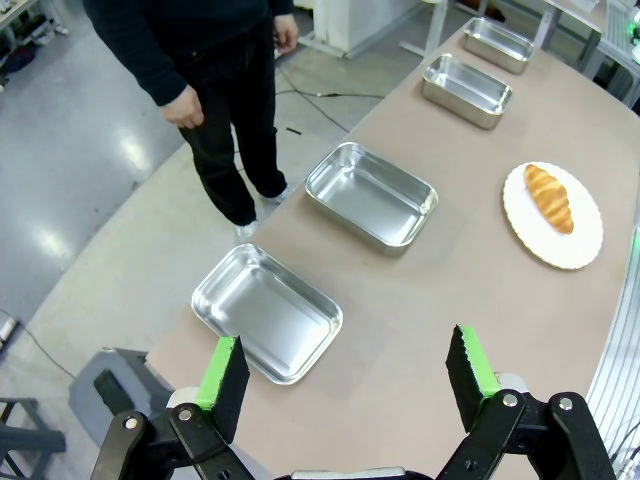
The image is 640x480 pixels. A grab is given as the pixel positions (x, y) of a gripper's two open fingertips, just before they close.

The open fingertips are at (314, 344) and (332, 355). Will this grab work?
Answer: Yes

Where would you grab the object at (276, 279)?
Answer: [[277, 294], [300, 263]]

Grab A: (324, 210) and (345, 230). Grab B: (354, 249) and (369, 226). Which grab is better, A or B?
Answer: B

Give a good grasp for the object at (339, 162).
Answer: [[322, 228], [346, 212]]

